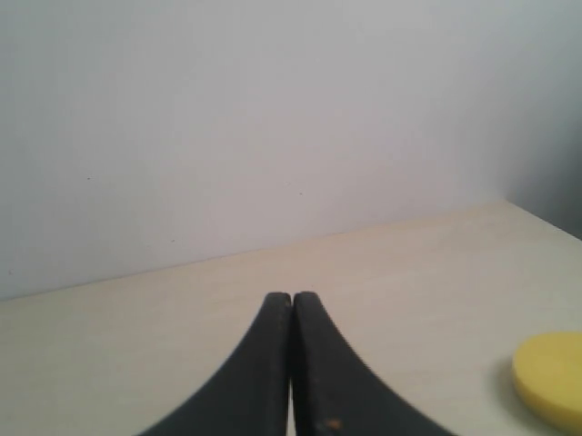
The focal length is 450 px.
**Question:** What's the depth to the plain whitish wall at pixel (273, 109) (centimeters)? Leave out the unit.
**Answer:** 63.0

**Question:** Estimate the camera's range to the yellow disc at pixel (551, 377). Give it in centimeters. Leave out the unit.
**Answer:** 35.9

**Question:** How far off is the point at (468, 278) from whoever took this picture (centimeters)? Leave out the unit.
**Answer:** 54.6

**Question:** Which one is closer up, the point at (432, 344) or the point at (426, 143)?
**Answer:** point at (432, 344)

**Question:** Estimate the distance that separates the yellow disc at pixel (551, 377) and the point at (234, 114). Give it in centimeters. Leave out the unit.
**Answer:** 47.0

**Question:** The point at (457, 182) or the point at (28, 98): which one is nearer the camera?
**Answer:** point at (28, 98)

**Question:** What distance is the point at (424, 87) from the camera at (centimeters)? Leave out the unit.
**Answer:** 64.6

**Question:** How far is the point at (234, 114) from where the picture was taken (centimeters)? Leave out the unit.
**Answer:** 62.7

